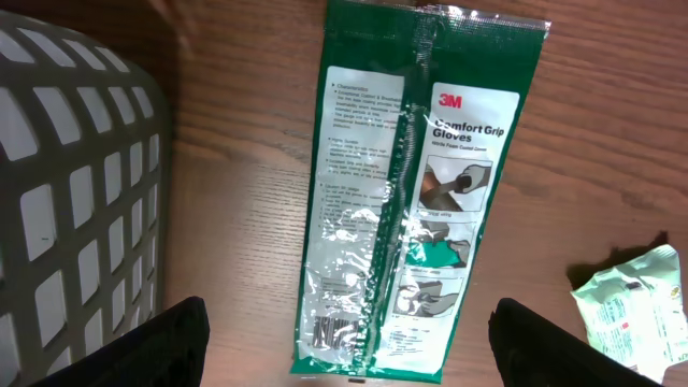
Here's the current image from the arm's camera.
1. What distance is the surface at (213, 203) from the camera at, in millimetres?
around 266 mm
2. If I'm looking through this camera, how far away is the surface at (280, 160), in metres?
around 0.254 m
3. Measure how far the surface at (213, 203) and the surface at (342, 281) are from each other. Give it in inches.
around 4.6 in
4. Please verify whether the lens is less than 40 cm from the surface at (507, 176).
yes
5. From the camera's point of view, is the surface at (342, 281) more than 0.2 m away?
yes
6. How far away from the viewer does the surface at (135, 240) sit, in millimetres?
around 192 mm
